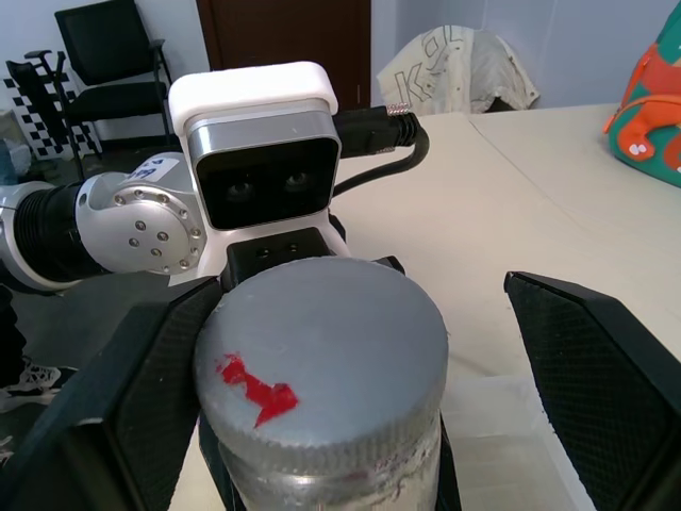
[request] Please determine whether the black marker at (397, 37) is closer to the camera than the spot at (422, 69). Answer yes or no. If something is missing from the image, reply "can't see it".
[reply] can't see it
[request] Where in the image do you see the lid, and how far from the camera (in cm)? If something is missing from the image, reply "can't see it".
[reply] (320, 331), 7.8 cm
